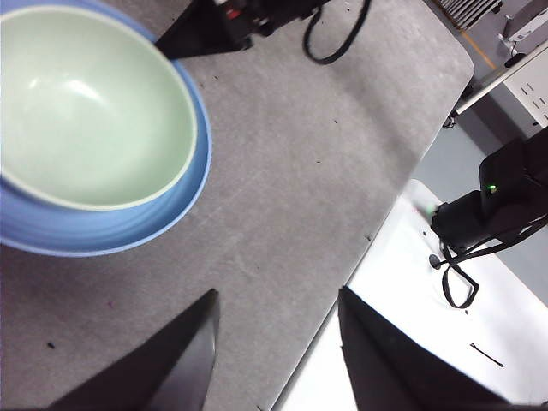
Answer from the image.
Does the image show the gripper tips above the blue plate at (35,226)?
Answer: no
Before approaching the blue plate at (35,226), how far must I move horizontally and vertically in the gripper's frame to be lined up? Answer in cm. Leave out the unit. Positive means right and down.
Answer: -14.9, 2.3
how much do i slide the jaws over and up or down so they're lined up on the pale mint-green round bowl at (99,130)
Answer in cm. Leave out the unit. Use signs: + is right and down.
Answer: -13.6, -2.2
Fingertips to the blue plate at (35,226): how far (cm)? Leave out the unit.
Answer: 18.7
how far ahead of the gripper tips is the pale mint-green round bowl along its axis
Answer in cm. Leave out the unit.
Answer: 18.8
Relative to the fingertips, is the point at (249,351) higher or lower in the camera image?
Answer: lower
